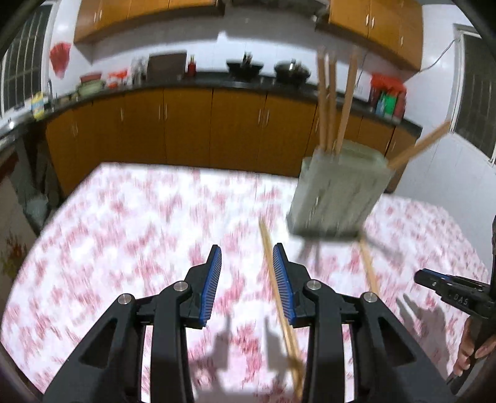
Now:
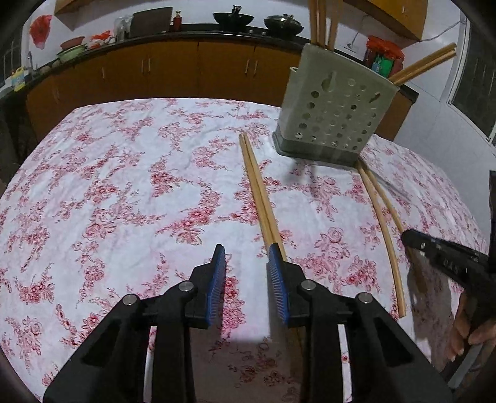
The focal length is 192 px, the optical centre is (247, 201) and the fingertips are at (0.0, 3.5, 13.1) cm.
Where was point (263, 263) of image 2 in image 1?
[276, 329]
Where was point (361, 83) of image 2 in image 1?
[361, 176]
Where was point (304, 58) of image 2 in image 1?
[313, 165]
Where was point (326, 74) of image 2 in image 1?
[331, 176]
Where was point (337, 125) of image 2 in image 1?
[340, 210]
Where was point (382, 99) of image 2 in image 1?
[378, 183]
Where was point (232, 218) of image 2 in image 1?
[255, 298]
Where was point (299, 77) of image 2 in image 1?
[309, 179]
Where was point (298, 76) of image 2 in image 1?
[308, 177]
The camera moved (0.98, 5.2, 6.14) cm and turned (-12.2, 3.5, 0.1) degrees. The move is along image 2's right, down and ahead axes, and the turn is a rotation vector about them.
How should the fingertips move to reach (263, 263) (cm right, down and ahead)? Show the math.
Match in image 1: (276, 329)
Lens distortion: too large to triangulate
Depth ≈ 14.0 cm
Right of the camera ≈ 1.2 cm
Down from the camera ≈ 4.7 cm
From the fingertips = (right, down, depth) − fingertips = (1.2, 4.7, 14.0) − (0.0, 3.5, 13.1) = (1.2, 1.2, 0.9) cm
Between the fingers? maybe
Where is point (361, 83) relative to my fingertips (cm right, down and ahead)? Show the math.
Match in image 1: (361, 176)
Lens distortion: too large to triangulate
Depth ≈ 15.3 cm
Right of the camera ≈ 12.6 cm
Down from the camera ≈ -13.0 cm
From the fingertips = (right, down, depth) − fingertips = (12.6, -13.0, 15.3) − (0.0, 3.5, 13.1) = (12.6, -16.5, 2.2) cm
Between the fingers? no
